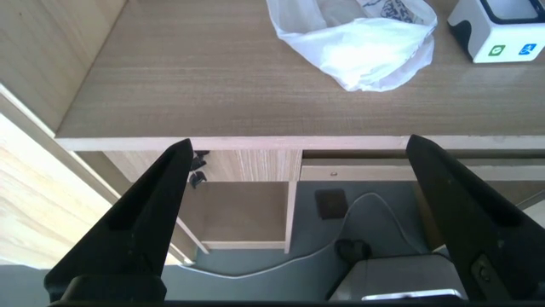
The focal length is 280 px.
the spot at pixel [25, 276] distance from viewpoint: 95.5 cm
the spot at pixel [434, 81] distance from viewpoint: 41.9 cm
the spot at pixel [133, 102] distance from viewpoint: 38.5 cm
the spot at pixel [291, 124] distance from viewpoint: 36.8 cm
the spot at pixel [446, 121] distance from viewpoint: 37.7 cm
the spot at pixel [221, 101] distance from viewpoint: 38.9 cm
